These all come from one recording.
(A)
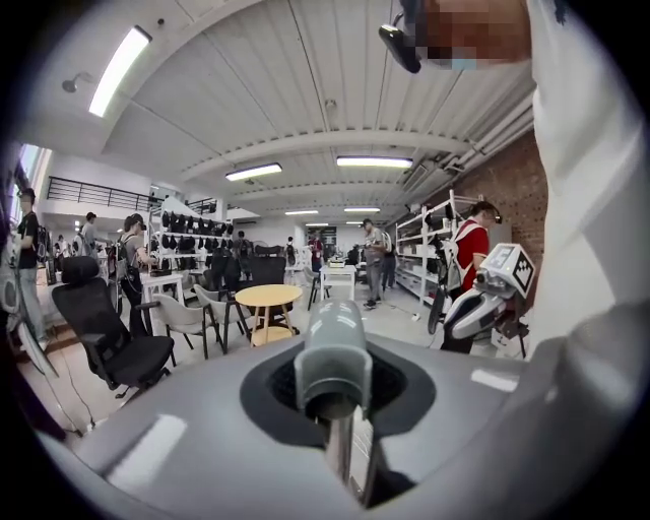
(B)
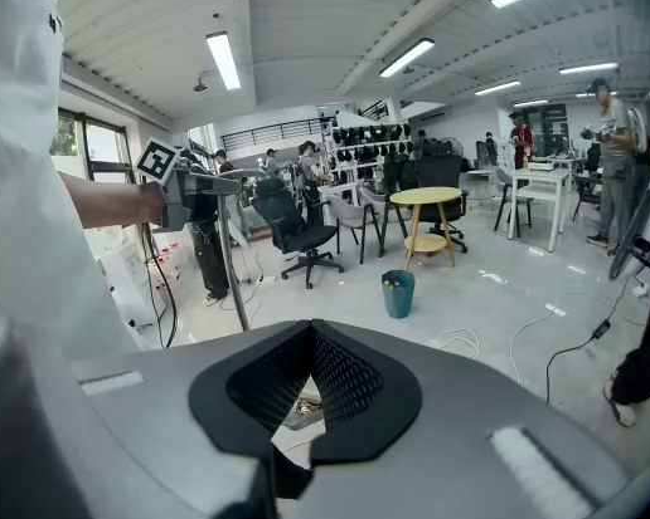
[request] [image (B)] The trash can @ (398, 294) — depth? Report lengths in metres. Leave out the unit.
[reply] 1.20
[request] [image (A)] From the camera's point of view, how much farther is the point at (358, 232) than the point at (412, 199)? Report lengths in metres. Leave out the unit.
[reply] 1.05
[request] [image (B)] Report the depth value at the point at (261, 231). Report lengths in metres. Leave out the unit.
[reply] 3.42
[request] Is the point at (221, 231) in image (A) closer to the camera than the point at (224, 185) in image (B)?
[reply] no
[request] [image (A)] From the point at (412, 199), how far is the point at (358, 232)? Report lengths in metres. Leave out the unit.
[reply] 2.07
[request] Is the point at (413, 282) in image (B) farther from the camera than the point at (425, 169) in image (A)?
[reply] no
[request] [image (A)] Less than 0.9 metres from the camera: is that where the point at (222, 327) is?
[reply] no
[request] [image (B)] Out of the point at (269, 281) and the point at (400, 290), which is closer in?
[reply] point at (400, 290)
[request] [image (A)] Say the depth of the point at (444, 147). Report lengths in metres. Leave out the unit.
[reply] 1.63
